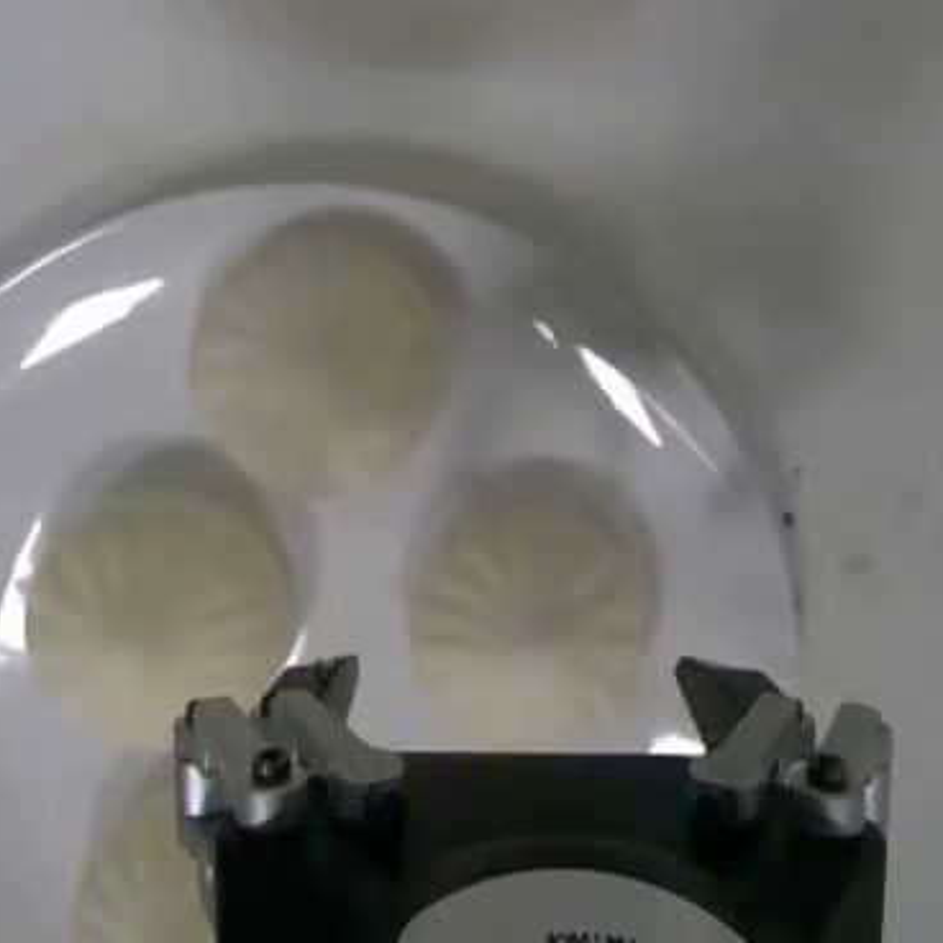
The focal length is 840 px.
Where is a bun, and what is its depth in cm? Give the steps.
Position in the image: (324, 347)
Edges: (242, 465), (412, 230)
Span in pixels = √((412 − 242)² + (465 − 230)²) = 290 px
Real span ≈ 9.2 cm
Depth = focal length × real span ÷ span in pixels = 840 × 9.2 ÷ 290 = 26.6 cm
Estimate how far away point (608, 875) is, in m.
0.13
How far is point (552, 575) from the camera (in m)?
0.28
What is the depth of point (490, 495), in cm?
27.8
